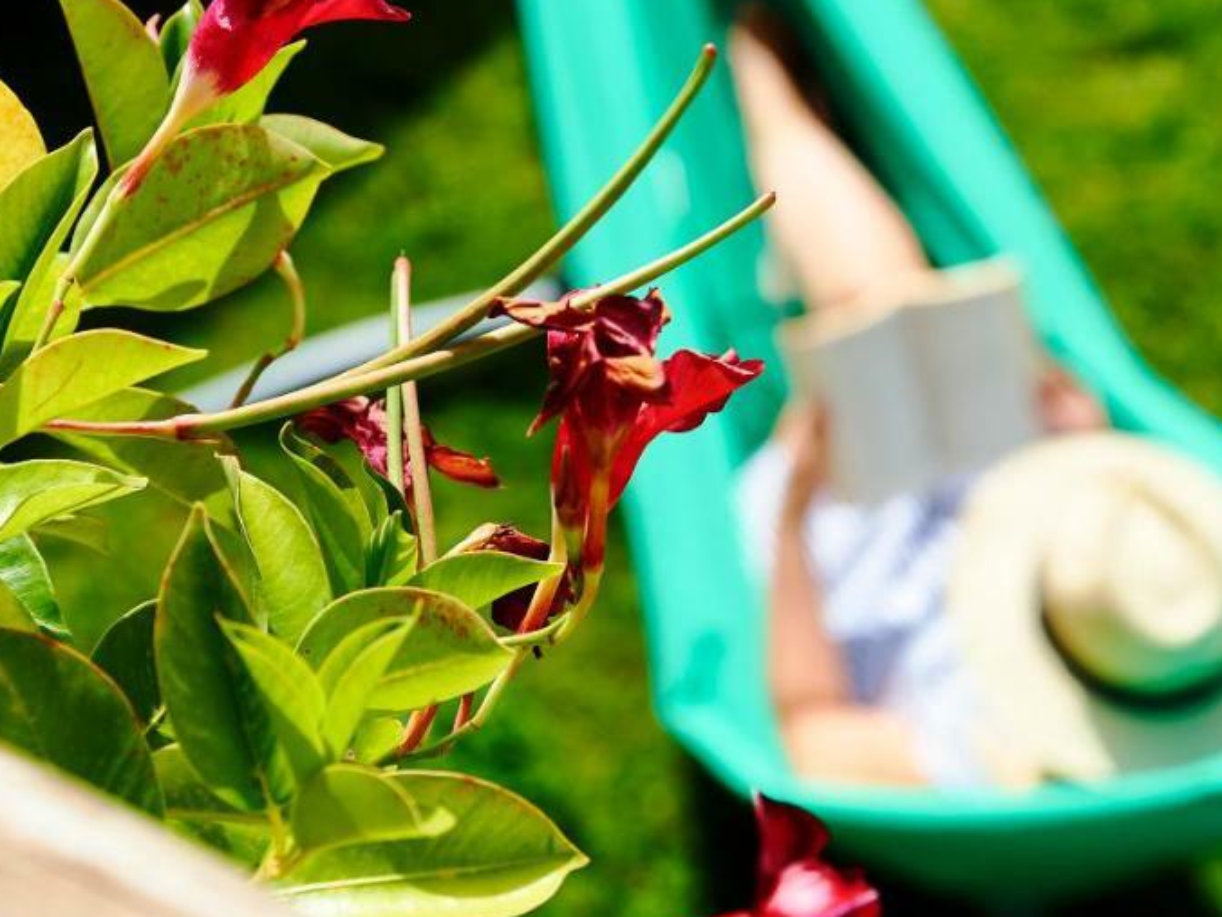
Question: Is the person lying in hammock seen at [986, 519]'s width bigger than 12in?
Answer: yes

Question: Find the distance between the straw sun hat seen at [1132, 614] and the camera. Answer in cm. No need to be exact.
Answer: 275cm

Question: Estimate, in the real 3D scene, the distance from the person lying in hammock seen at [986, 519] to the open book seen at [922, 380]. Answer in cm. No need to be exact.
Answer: 16cm

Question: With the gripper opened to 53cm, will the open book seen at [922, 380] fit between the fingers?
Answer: yes

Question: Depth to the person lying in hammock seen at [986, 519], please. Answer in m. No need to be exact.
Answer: 2.95m

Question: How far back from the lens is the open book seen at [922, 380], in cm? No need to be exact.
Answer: 304cm

